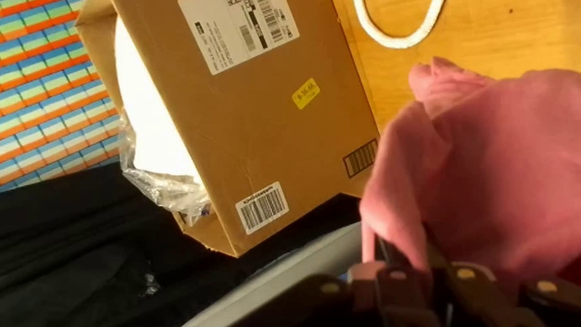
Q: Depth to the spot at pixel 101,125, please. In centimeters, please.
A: 106.2 cm
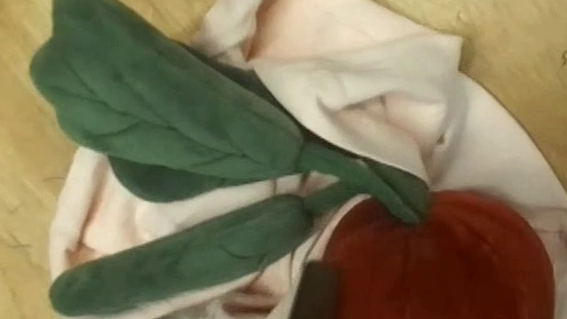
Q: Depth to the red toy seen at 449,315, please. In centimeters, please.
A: 21.9 cm
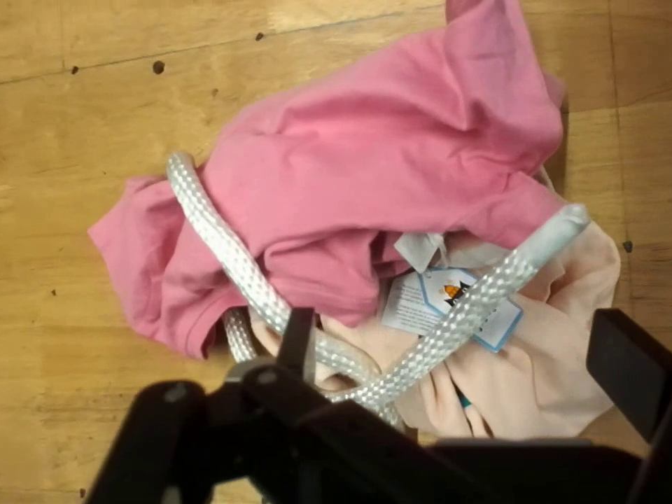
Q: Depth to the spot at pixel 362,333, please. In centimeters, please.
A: 25.1 cm
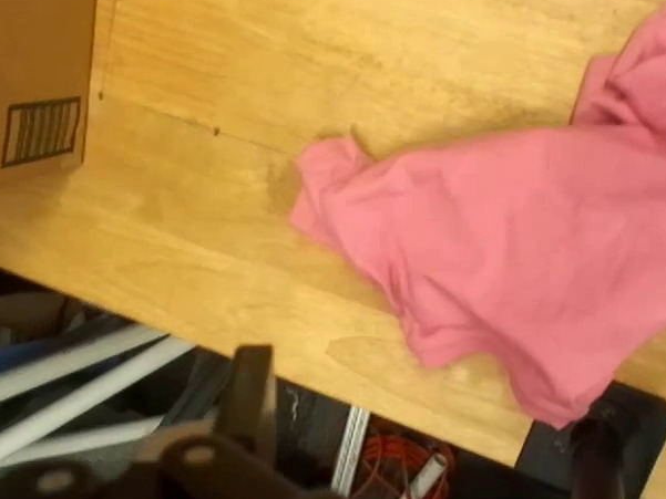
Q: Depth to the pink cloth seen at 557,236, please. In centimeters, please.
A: 43.6 cm
